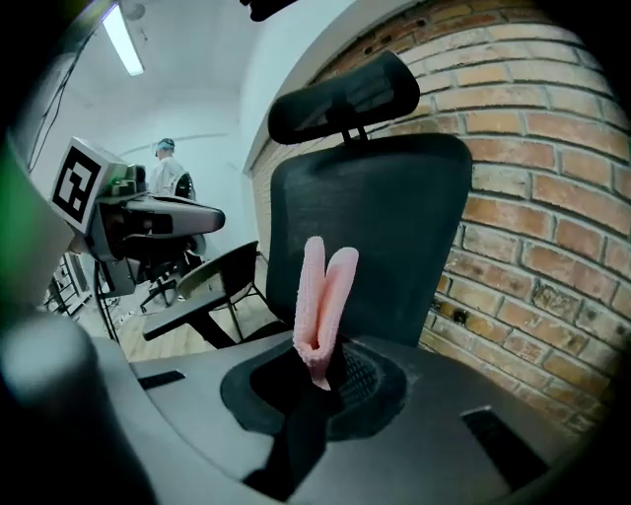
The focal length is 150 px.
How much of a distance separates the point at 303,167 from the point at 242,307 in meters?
1.34

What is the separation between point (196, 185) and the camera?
178.2cm

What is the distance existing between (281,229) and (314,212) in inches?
4.95

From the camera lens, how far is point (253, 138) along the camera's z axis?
103.4 centimetres

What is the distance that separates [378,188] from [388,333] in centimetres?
31.7

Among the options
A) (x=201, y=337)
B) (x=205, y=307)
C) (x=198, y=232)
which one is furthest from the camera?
(x=201, y=337)

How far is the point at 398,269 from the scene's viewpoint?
27.6cm

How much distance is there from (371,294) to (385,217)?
0.17m

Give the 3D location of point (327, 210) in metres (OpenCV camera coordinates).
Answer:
(0.024, -0.113, 0.385)

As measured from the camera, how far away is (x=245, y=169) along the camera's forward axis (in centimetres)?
187.6

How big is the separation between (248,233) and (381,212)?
96.12 inches

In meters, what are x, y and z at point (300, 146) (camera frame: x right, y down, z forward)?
(-0.105, -0.610, 0.741)

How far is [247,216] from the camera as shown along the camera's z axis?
2.27 m

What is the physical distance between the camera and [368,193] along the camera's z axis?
0.32m

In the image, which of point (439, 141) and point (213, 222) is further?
point (439, 141)

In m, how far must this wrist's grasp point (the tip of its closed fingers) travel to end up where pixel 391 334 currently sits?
0.26

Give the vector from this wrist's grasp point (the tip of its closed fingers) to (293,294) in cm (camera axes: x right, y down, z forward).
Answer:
(-6.8, 6.9, 32.2)

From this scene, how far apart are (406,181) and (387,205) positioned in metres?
0.06

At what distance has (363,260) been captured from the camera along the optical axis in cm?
32.6

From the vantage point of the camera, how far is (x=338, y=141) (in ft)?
1.64

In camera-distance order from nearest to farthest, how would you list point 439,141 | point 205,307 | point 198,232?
point 198,232 < point 439,141 < point 205,307

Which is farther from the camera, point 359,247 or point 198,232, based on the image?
point 359,247

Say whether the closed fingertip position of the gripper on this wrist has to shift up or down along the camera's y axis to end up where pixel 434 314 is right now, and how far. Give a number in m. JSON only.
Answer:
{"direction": "down", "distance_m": 0.101}

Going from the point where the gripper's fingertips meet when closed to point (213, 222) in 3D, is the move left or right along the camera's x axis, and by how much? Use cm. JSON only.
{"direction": "left", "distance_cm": 11.2}

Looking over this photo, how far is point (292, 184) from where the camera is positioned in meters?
0.44

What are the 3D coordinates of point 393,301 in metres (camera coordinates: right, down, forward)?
(0.153, 0.098, 0.277)
